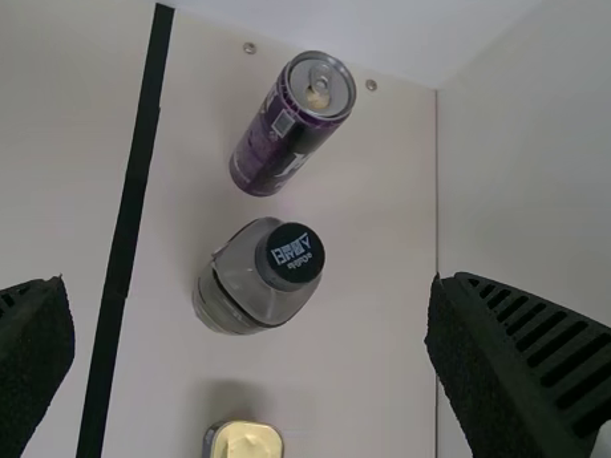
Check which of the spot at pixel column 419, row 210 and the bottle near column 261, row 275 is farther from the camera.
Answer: spot at pixel column 419, row 210
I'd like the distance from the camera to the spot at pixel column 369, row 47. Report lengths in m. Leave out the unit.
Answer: 0.564
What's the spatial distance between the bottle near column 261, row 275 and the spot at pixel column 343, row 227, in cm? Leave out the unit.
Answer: 21.5
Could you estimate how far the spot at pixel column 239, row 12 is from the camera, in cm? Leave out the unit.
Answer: 52.5
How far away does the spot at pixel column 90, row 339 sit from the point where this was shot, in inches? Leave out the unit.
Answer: 15.9
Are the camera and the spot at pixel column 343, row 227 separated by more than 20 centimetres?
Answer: yes
